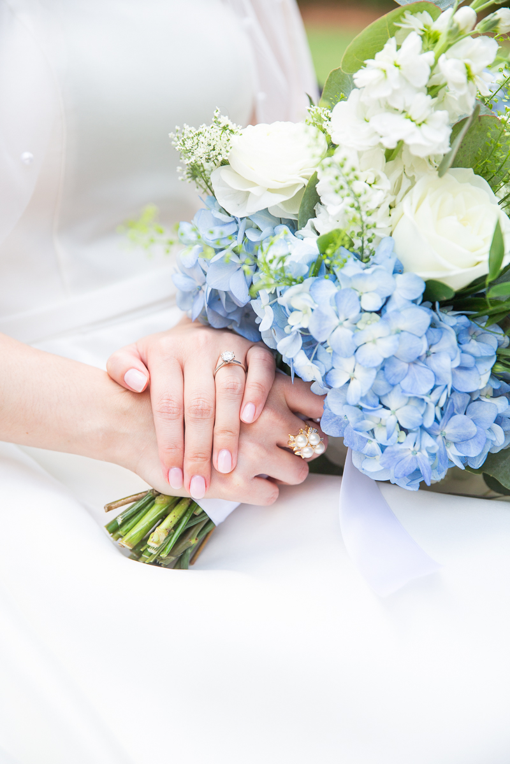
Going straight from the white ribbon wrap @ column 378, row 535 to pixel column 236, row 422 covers four inches.
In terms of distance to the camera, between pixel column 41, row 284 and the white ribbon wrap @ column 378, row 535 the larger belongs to pixel column 41, row 284.
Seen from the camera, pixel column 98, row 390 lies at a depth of seventeen inches.
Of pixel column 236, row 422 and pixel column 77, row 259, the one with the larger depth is pixel column 77, row 259.
